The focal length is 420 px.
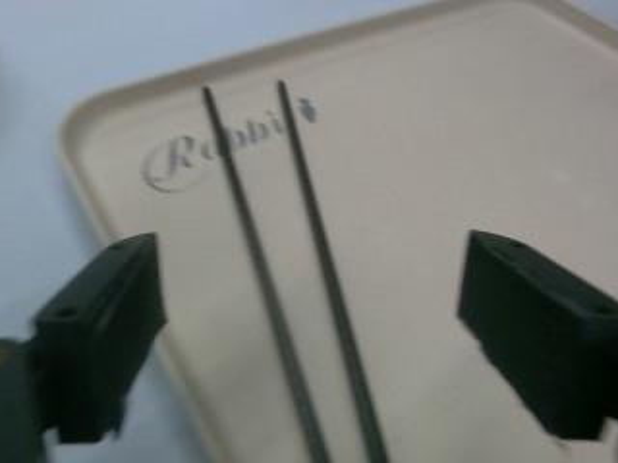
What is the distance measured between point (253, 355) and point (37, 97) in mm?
175

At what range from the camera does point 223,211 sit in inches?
7.18

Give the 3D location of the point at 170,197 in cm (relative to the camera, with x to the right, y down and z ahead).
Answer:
(-6.1, -1.5, 18.1)

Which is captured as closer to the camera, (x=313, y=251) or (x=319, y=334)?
(x=319, y=334)

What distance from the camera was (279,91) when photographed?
9.26 inches

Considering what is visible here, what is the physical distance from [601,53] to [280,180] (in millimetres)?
280

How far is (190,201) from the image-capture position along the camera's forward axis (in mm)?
182

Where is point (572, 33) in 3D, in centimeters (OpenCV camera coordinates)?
(19.9, -15.1, 33.6)

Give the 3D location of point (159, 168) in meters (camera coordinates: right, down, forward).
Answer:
(-0.070, -0.029, 0.189)

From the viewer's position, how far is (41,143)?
188 mm

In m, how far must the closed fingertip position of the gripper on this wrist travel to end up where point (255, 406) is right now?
0.059

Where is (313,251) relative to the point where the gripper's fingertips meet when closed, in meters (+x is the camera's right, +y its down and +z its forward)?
(0.003, 0.001, 0.065)

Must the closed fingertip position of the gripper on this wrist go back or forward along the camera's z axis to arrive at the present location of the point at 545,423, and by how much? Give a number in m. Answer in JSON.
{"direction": "back", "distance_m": 0.036}

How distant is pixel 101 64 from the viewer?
0.744 feet

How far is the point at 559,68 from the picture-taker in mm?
303

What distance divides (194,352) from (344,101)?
0.535 feet

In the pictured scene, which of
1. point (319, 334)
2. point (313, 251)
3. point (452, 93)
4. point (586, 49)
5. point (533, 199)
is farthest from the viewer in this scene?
point (586, 49)

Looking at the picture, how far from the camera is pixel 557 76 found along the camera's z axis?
0.975 ft

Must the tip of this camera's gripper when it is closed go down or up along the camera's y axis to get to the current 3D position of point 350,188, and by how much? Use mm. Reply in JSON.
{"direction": "up", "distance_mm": 28}

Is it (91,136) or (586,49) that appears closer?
(91,136)

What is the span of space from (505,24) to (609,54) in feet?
0.251

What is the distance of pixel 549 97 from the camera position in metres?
0.280

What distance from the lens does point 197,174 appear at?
19.1 centimetres

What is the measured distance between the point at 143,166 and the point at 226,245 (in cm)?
5.8

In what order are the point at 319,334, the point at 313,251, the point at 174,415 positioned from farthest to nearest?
the point at 313,251 > the point at 319,334 > the point at 174,415

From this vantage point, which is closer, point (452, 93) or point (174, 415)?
point (174, 415)

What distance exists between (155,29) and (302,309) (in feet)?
0.669
